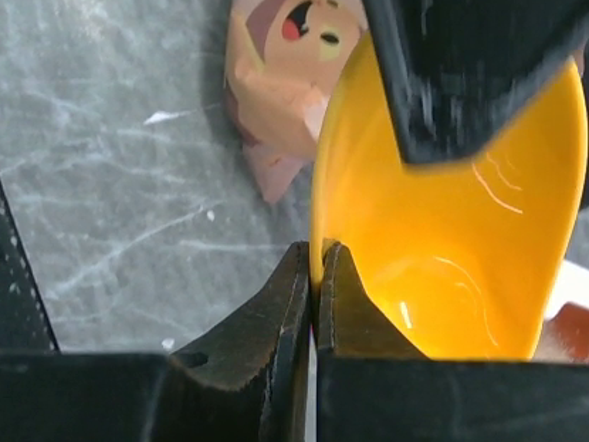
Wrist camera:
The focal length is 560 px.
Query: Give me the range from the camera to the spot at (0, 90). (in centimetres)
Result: About 37.9 cm.
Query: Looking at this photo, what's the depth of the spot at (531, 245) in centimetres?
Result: About 14.5 cm.
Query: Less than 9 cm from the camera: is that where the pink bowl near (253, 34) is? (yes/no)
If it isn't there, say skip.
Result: skip
